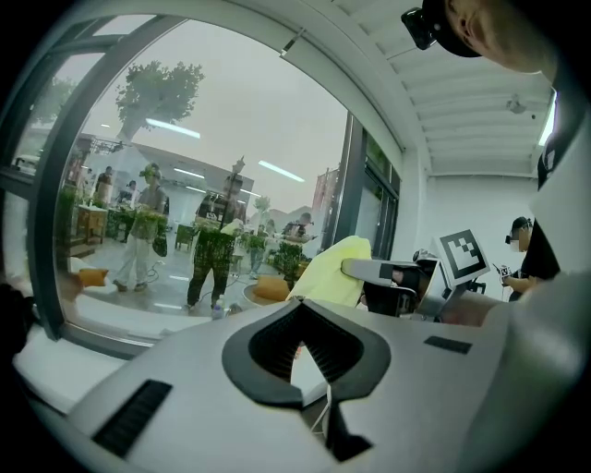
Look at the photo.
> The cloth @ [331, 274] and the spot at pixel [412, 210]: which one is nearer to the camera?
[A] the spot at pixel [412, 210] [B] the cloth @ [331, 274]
B
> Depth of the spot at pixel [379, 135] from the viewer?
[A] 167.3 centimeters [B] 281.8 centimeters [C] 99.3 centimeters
C
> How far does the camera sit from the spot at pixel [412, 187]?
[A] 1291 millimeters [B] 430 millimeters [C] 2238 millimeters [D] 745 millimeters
A
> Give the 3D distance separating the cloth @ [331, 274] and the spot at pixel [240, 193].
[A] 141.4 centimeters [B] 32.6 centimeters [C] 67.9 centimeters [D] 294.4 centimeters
C
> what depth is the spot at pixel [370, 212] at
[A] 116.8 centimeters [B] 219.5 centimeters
A
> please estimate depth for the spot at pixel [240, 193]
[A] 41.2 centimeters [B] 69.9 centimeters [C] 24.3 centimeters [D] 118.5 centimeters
B
